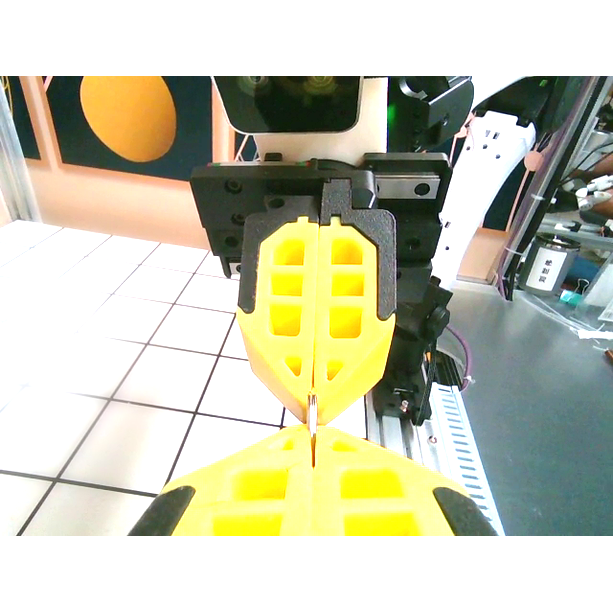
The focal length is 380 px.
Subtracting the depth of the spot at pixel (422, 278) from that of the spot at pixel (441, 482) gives -111 mm.
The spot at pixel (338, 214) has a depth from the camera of 131 mm.
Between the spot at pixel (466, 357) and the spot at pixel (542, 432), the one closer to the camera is the spot at pixel (542, 432).
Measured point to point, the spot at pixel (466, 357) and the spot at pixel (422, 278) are 436 mm apart.
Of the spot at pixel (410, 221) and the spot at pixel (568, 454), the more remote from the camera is the spot at pixel (568, 454).
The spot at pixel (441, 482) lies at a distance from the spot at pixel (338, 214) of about 92 mm.
